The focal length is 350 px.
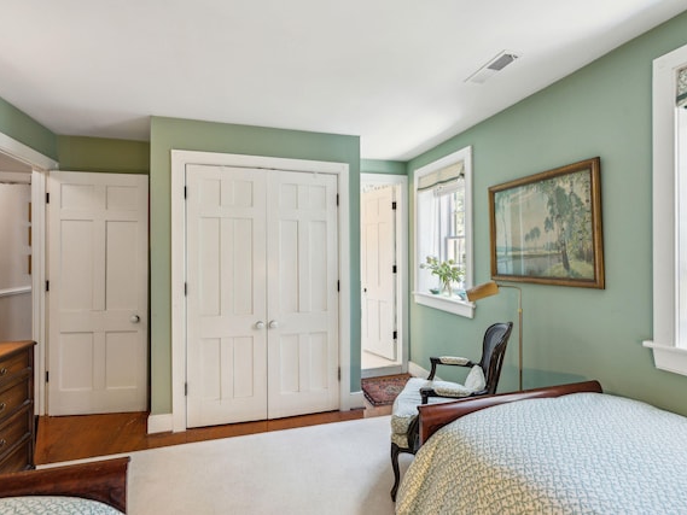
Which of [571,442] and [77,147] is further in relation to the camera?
[77,147]

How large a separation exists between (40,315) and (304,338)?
2.25 meters

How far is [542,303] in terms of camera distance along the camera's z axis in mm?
2429

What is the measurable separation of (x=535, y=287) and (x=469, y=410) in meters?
1.20

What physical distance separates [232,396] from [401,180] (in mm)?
2906

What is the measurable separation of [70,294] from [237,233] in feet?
5.14

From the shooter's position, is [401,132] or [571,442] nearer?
[571,442]

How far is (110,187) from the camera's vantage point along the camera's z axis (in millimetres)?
3124

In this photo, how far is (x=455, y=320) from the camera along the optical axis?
334cm

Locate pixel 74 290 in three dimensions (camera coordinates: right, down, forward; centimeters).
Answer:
(-234, 28, 305)

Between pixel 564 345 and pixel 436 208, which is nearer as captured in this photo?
pixel 564 345

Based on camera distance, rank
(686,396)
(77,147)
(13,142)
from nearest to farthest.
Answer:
1. (686,396)
2. (13,142)
3. (77,147)

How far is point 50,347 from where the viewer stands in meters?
3.01

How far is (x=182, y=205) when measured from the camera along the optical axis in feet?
9.27

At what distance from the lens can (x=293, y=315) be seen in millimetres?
3102

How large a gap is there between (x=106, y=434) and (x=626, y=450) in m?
3.25

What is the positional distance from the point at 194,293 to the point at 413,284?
235cm

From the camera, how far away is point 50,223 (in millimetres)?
3018

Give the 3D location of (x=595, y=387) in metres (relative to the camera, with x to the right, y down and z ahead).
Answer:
(1.36, 0.71, 1.93)

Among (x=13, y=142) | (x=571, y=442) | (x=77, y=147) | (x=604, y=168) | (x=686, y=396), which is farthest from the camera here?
(x=77, y=147)

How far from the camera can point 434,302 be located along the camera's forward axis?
366 centimetres

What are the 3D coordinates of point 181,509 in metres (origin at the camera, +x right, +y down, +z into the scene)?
(-0.87, 1.36, 1.90)

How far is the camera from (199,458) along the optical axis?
2372 mm
